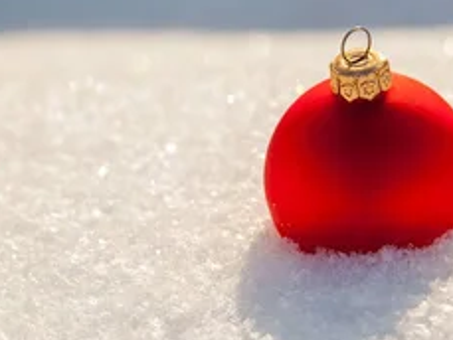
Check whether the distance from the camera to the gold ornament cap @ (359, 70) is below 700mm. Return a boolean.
true

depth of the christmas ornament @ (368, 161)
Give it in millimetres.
508

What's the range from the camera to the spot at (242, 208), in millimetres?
567

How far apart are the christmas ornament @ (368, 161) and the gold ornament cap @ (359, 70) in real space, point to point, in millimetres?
26

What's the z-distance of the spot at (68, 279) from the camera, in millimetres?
539

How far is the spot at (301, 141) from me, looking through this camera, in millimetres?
514

